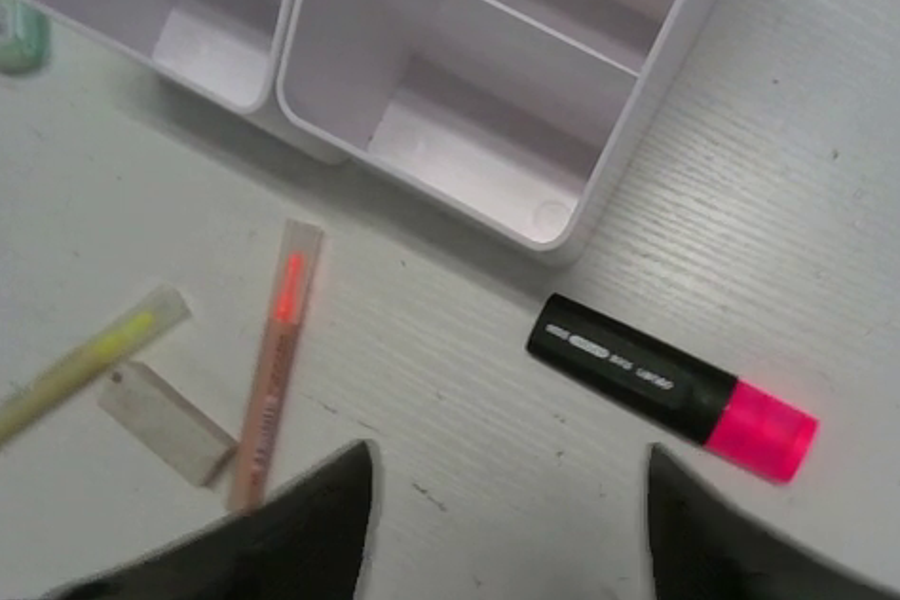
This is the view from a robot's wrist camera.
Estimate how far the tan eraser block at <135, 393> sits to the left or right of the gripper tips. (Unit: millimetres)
Left 151 mm.
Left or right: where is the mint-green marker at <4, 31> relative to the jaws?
Left.
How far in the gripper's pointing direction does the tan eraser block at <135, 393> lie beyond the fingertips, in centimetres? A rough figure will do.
Approx. 9 cm.
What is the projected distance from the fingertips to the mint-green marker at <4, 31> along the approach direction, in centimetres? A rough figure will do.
Approx. 20 cm.
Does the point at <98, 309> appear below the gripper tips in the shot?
No.
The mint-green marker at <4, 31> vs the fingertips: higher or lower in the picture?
Higher.
